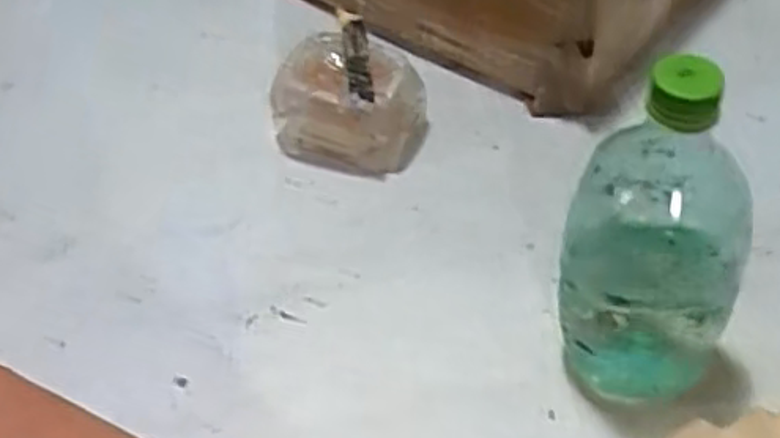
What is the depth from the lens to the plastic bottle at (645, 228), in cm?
45.1
